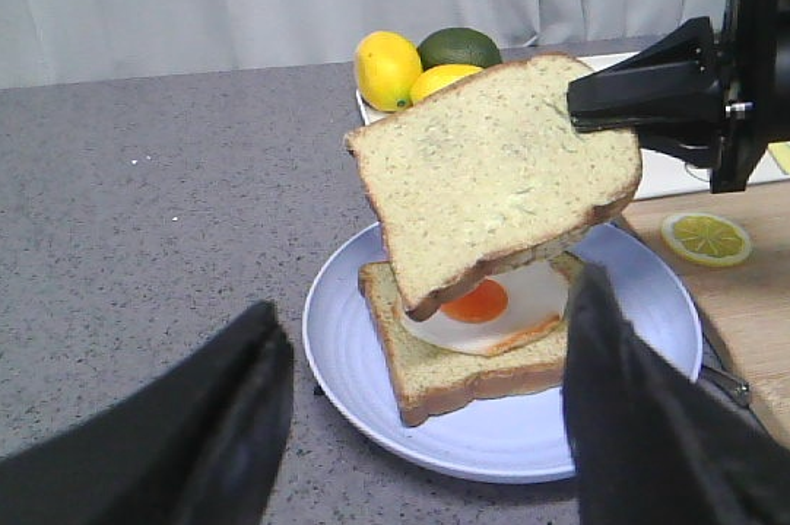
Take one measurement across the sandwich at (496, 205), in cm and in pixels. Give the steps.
Real span ≈ 17.3 cm
Endpoints: (462, 81), (547, 387)
Span in pixels = √((547 − 462)² + (387 − 81)²) = 318 px
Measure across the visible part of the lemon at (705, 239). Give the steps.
Real span ≈ 5.8 cm
Endpoints: (663, 239), (749, 239)
Span in pixels = 749 − 663 = 86 px
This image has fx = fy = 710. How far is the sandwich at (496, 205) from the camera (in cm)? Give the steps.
Depth = focal length × real span ÷ span in pixels = 710 × 17.3 ÷ 318 = 38.6 cm
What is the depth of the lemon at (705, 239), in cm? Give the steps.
Depth = focal length × real span ÷ span in pixels = 710 × 5.8 ÷ 86 = 47.9 cm
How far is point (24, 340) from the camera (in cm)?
43.2
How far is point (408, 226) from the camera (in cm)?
34.8
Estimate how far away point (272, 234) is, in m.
0.522
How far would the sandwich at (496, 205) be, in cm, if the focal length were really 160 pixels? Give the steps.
Depth = focal length × real span ÷ span in pixels = 160 × 17.3 ÷ 318 = 8.7 cm
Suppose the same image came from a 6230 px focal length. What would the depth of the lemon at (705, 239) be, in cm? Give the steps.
Depth = focal length × real span ÷ span in pixels = 6230 × 5.8 ÷ 86 = 420.2 cm
